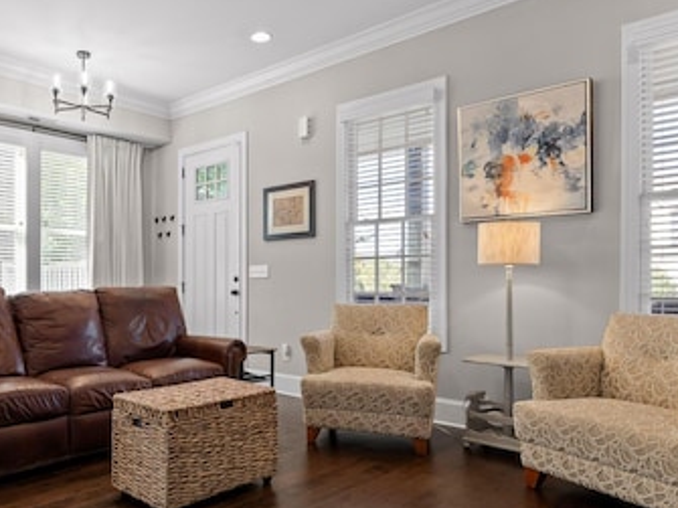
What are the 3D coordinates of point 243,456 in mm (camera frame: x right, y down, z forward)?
(-443, 926, 2592)

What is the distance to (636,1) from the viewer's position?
3.62 metres

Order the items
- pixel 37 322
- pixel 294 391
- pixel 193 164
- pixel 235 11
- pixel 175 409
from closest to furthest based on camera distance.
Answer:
pixel 175 409 < pixel 37 322 < pixel 235 11 < pixel 294 391 < pixel 193 164

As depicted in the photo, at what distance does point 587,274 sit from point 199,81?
3666 mm

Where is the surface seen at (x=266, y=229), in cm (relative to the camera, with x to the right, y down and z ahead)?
(-67, -21, 515)

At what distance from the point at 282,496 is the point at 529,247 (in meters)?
1.97

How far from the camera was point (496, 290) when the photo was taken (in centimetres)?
398

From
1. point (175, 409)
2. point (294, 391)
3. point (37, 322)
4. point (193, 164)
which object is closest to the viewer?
point (175, 409)

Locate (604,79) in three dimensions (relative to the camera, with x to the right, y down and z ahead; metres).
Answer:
(1.45, -0.97, 3.68)

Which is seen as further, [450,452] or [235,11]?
[235,11]

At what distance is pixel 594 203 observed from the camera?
365 centimetres

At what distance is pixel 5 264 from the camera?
4.82m

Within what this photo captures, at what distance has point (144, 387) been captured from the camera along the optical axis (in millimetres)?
3170

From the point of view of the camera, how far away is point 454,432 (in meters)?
3.91

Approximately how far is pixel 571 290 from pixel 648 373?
0.79 meters

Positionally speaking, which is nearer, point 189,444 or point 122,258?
point 189,444

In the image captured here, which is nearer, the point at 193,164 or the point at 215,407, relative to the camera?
the point at 215,407

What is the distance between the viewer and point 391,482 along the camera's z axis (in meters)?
2.88

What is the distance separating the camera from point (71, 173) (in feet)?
17.8

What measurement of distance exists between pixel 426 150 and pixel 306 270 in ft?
4.40

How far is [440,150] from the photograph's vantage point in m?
4.23

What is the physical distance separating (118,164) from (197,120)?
0.93m

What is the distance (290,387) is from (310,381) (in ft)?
5.03
